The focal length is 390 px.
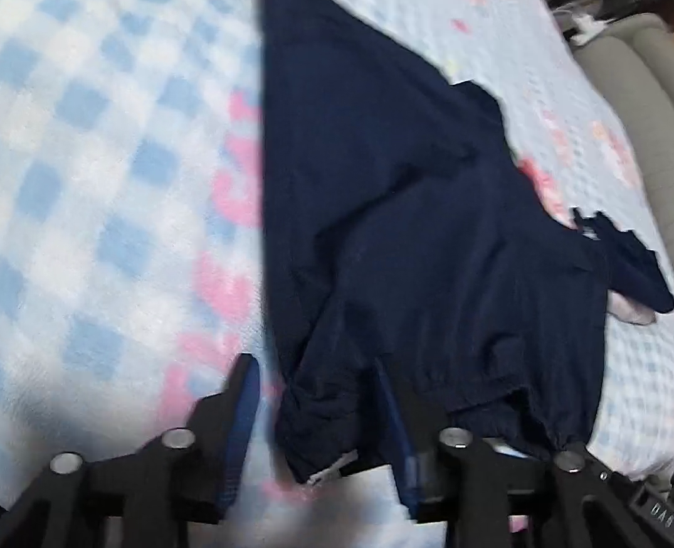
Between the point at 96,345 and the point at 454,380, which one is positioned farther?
the point at 454,380

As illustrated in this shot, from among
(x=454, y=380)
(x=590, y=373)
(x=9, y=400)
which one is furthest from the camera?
(x=590, y=373)

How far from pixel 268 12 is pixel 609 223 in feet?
1.56

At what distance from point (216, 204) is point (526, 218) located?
0.760ft

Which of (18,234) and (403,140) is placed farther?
(403,140)

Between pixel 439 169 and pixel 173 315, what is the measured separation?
0.16 metres

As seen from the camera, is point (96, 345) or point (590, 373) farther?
point (590, 373)

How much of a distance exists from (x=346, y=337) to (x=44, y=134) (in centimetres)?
11.9

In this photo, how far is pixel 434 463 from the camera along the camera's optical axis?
7.5 cm

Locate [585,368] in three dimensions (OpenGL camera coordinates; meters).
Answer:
(0.189, -0.071, -0.243)

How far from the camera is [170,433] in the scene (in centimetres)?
7.5

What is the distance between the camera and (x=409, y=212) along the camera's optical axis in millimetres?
174

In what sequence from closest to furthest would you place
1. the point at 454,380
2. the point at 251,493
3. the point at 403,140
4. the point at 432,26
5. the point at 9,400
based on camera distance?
the point at 9,400, the point at 251,493, the point at 454,380, the point at 403,140, the point at 432,26

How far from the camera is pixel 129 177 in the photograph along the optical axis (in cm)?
9.8

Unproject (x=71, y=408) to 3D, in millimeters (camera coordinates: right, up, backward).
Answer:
(-68, -36, -78)

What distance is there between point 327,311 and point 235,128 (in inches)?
3.02

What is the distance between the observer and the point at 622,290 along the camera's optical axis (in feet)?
1.26

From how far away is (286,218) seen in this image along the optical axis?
5.41 inches

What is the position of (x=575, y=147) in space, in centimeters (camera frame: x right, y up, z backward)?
(44.5, 22.9, -58.9)

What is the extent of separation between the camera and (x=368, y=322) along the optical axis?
0.14m

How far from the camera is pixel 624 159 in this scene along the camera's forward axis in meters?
0.69

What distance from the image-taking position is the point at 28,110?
77 millimetres

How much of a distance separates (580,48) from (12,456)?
1767 millimetres
